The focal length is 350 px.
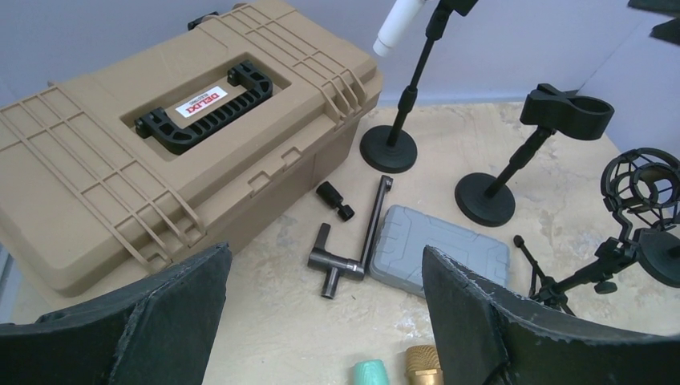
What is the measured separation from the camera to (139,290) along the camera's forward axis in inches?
3.54

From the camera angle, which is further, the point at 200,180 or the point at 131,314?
the point at 200,180

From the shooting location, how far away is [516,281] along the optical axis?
1.803 feet

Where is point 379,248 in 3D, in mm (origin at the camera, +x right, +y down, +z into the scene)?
(49, 76, 496)

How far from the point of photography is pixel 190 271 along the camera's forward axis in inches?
4.15

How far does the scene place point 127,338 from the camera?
75mm

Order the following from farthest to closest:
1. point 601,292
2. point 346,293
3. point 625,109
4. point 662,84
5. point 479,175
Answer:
point 625,109 > point 662,84 > point 479,175 > point 346,293 > point 601,292

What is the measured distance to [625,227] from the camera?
379 millimetres

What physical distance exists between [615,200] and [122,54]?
2.375 feet

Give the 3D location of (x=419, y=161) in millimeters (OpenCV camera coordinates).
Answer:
(142, -65, 658)

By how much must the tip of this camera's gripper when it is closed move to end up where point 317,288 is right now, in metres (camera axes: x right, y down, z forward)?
(-0.031, 0.109, 0.348)

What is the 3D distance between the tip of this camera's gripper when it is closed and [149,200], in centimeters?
21.8

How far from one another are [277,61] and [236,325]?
343mm

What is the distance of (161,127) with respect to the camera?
342mm

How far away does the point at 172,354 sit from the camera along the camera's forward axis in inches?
3.73

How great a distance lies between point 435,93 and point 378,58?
177 mm

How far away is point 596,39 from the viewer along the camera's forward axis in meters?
0.74

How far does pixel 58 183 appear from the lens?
29.2 centimetres

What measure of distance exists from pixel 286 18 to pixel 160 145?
0.26 m

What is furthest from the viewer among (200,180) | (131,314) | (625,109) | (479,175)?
(625,109)

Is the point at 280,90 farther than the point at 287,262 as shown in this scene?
No

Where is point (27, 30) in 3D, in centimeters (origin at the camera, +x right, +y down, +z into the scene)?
(-46.0, -23.8, 49.6)

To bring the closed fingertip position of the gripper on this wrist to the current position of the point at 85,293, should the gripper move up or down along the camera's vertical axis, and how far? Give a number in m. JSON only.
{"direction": "down", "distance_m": 0.054}

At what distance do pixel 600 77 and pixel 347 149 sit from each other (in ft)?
2.24

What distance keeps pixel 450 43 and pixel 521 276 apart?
44.6 cm

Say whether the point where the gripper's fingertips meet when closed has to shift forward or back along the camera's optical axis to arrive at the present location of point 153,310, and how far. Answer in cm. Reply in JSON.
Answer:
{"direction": "back", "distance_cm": 6.4}

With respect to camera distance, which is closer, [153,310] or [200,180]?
[153,310]
